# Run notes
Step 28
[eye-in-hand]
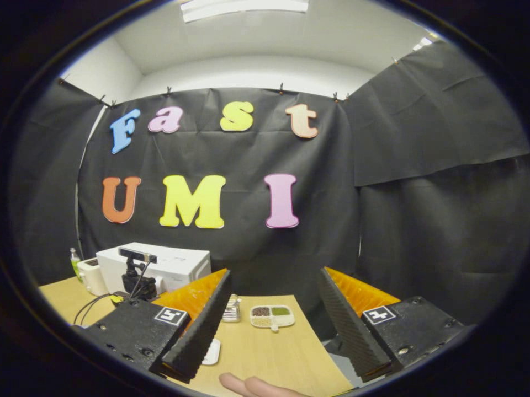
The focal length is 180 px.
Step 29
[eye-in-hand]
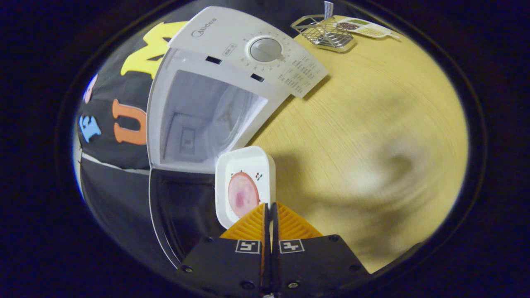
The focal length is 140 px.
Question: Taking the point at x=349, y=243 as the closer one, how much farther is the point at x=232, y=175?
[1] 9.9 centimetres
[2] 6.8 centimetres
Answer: 1

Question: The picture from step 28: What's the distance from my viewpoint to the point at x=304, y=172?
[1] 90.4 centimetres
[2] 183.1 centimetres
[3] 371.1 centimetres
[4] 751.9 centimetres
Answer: 1

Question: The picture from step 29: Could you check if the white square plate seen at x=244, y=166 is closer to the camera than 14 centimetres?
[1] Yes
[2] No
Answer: 2

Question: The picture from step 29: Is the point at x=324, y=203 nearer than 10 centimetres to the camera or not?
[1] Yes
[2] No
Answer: 2

